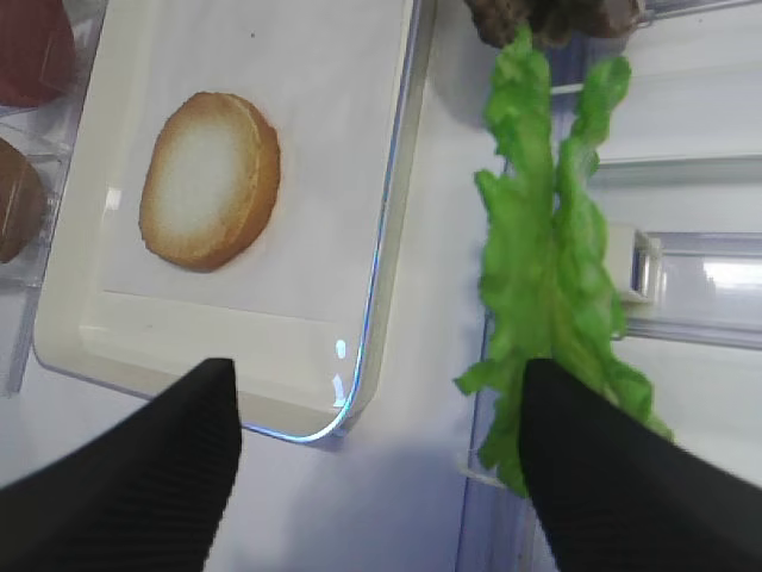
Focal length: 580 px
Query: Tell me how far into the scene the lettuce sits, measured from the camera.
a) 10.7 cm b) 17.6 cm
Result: a
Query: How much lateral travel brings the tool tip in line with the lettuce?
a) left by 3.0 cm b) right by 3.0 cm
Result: b
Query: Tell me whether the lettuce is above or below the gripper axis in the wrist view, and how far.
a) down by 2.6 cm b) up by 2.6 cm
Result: b
